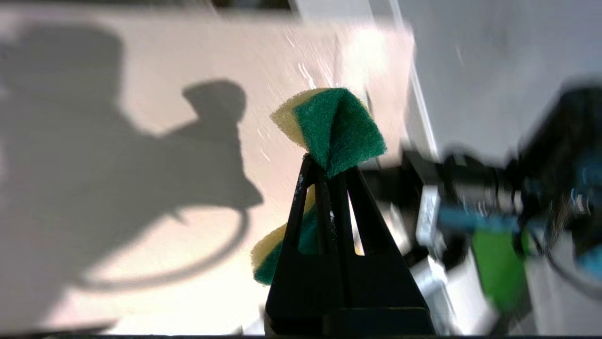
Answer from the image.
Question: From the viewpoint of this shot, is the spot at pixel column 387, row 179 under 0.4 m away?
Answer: yes

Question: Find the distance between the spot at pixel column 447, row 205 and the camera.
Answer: 0.250 m

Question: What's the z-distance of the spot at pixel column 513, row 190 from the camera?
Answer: 0.258 m

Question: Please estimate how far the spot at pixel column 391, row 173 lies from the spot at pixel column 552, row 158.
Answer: 0.124 m

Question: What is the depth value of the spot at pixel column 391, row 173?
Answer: 0.286 m

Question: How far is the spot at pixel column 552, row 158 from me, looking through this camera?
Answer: 0.236 m

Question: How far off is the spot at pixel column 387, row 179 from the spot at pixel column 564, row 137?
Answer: 0.135 m

